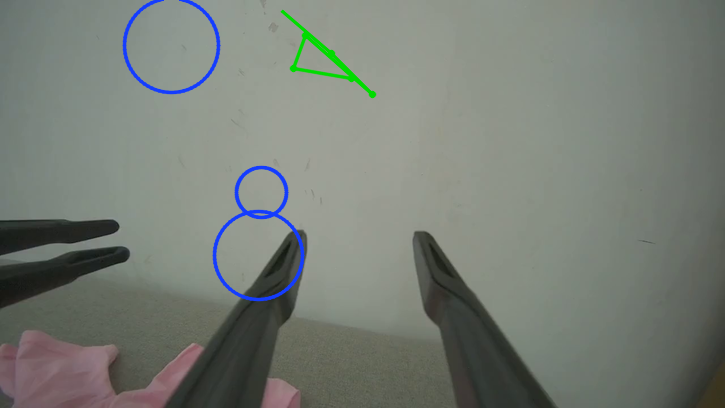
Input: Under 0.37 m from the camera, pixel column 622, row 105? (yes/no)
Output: No.
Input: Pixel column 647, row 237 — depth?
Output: Around 0.520 m.
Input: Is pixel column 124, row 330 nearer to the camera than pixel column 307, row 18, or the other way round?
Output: Pixel column 124, row 330.
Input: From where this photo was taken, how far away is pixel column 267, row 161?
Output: Around 0.555 m.
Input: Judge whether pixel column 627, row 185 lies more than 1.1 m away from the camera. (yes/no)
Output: No.
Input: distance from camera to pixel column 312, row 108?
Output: Around 0.526 m.
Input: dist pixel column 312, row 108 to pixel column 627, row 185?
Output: Around 0.604 m.
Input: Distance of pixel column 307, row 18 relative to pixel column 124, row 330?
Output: Around 0.568 m.
